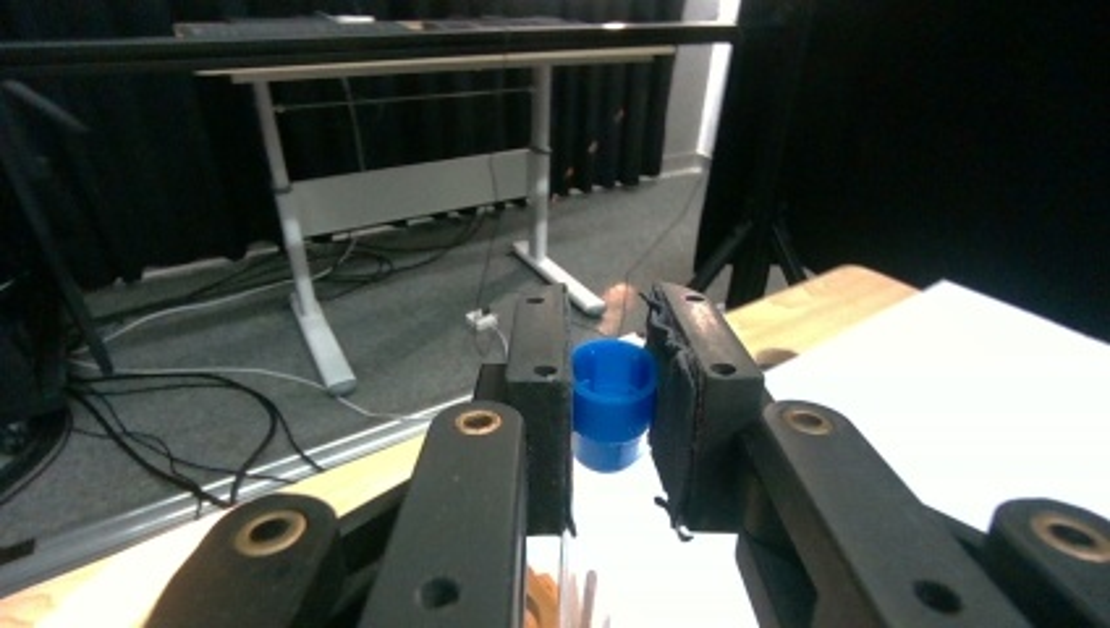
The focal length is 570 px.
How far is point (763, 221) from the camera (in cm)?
151.5
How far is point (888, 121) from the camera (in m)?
1.130
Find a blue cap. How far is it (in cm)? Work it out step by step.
Position in the image: (611, 393)
Endpoints: (612, 338), (616, 471)
Size in pixels = √((616 - 612)² + (471 - 338)²) = 133 px
Real size ≈ 2.2 cm
Depth = focal length · real size / size in pixels = 570 · 2.2 / 133 = 9.4 cm
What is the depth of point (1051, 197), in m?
0.890
